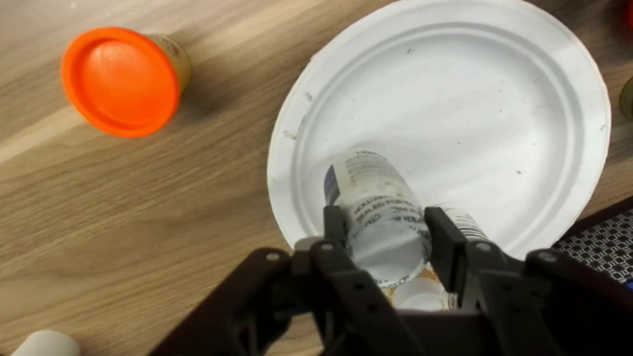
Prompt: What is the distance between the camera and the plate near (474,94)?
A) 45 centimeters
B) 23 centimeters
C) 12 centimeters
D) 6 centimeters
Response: B)

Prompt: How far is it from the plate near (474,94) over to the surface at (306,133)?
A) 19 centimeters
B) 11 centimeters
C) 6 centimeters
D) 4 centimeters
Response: B)

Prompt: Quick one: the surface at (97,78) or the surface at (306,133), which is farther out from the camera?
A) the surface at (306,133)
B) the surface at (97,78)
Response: A)

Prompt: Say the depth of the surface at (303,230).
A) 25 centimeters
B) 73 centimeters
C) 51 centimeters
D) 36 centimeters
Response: A)

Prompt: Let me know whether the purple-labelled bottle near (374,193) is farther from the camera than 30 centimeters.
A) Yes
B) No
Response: B)

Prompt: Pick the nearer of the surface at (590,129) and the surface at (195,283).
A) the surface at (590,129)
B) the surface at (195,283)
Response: A)

